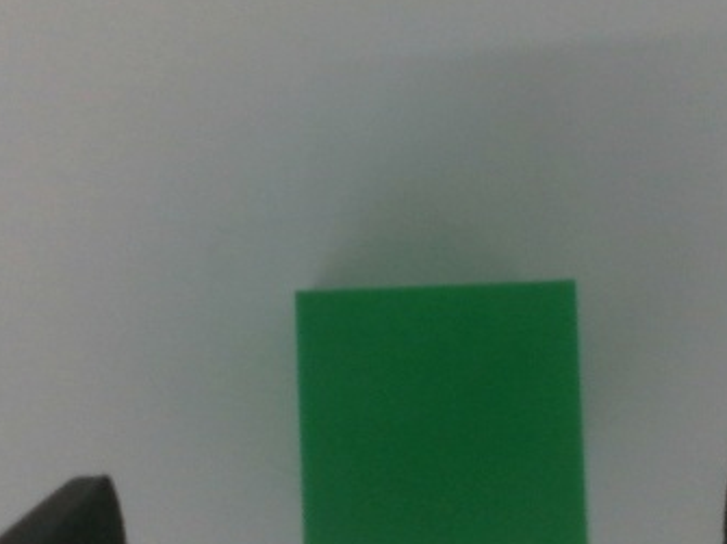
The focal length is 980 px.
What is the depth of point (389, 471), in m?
0.169
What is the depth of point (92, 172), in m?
0.217
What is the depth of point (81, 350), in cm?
21.5
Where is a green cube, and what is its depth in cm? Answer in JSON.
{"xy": [439, 397], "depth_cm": 17.0}
